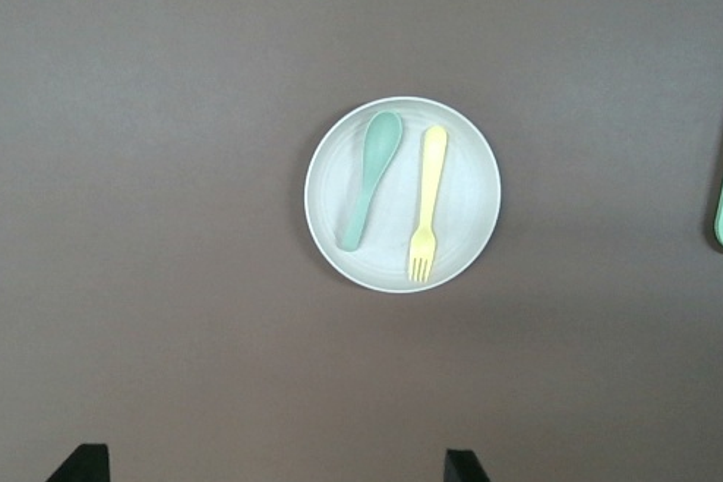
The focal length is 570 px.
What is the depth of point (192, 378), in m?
0.642
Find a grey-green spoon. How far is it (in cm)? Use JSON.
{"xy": [385, 129], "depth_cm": 57.6}
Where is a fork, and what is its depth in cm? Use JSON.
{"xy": [436, 136], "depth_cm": 58.0}
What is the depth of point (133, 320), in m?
0.631
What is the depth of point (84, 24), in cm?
57.2
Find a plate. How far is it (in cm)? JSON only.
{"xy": [470, 188], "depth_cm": 59.5}
